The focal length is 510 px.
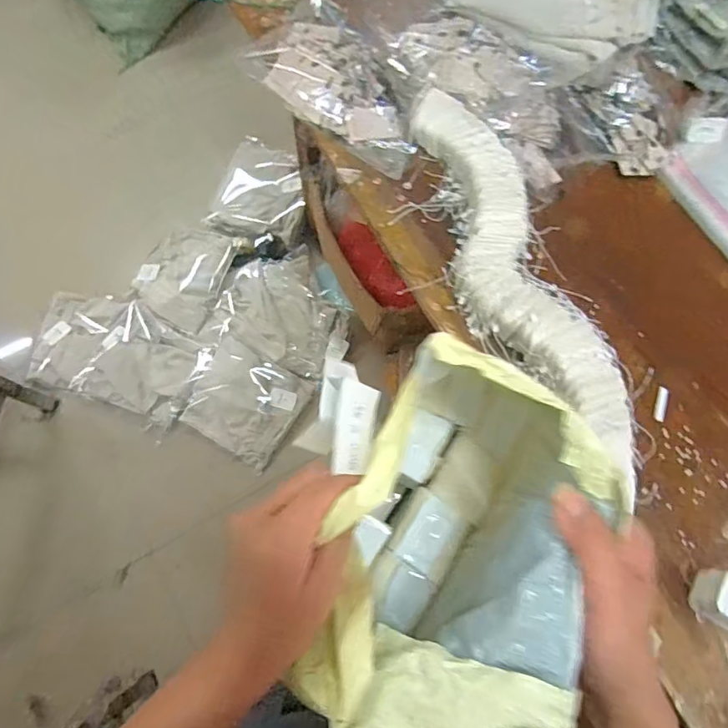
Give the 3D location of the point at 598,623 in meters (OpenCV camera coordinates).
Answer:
(0.117, 0.129, 0.244)

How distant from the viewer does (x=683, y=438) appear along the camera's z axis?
659 mm

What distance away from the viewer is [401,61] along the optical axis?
765 millimetres

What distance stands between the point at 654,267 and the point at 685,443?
0.856 feet

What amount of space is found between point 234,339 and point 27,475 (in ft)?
1.975

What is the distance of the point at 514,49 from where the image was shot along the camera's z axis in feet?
2.620

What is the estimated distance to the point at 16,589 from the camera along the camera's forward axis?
1243 mm

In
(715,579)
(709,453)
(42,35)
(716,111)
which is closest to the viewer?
(715,579)

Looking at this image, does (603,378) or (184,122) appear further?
(184,122)

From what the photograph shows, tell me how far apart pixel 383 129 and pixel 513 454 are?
56.8 centimetres

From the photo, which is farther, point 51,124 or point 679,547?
point 51,124

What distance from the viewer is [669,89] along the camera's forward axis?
0.788m

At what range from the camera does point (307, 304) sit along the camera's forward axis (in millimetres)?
1415

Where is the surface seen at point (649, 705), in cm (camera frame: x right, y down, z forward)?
(14.9, 17.7, 25.2)

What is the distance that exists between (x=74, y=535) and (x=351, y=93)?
1195mm

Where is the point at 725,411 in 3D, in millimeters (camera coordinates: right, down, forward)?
(495, 65, 672)

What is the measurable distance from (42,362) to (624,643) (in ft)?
4.903

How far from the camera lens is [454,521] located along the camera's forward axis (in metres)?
0.378

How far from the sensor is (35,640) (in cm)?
121.3

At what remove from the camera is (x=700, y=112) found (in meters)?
0.771

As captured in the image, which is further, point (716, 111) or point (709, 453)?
point (716, 111)

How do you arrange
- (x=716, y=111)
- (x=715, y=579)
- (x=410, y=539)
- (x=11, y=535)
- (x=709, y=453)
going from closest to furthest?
(x=410, y=539), (x=715, y=579), (x=709, y=453), (x=716, y=111), (x=11, y=535)

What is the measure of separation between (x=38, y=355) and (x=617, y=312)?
4.563ft
